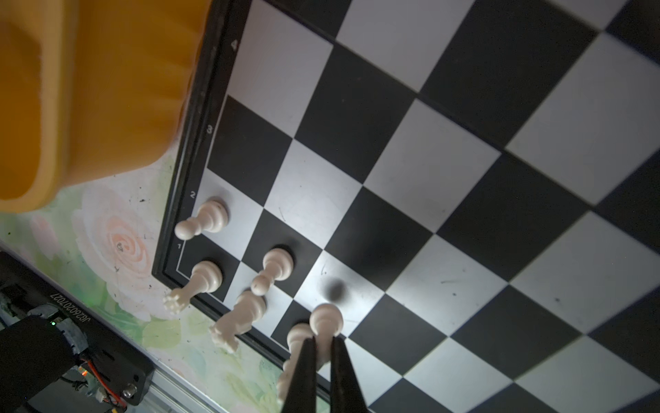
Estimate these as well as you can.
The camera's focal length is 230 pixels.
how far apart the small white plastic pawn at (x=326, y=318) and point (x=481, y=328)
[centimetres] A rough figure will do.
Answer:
7 centimetres
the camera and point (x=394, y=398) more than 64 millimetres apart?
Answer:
yes
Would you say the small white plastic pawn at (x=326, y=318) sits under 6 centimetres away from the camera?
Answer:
no
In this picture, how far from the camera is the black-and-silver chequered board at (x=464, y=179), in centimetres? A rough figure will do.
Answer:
9 centimetres
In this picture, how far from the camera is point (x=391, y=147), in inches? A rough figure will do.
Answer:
4 inches
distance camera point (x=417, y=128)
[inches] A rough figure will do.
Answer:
3 inches
